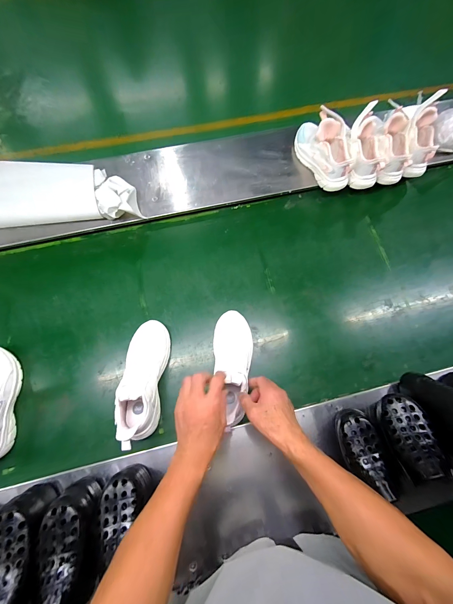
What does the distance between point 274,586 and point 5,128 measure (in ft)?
8.816

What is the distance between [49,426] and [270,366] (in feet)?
1.721

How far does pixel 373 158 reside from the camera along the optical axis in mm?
730

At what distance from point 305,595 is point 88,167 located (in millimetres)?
907

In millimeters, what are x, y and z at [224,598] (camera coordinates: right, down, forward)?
(-3, 324, 280)

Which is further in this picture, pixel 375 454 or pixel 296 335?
pixel 296 335

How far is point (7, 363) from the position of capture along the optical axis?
1.918 ft

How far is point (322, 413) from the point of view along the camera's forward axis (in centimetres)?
57.2

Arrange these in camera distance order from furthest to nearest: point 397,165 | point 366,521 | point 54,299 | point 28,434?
point 397,165
point 54,299
point 28,434
point 366,521

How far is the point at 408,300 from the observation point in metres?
0.686

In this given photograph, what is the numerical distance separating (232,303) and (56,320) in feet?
1.460

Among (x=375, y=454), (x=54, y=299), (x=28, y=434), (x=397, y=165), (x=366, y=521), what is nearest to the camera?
(x=366, y=521)

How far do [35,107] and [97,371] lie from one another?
7.476 ft

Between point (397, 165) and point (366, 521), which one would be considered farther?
point (397, 165)

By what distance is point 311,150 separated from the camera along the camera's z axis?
741 millimetres

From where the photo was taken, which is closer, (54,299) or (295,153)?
(54,299)

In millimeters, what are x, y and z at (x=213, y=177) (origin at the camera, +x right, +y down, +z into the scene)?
(-39, -370, 761)

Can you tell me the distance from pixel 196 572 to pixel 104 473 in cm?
26.1

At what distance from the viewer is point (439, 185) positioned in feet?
2.704

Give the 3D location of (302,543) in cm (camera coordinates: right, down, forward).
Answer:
(12.6, 39.9, 42.3)

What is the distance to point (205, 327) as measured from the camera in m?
0.661

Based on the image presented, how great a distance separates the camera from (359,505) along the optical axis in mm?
333

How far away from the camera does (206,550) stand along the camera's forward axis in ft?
1.667
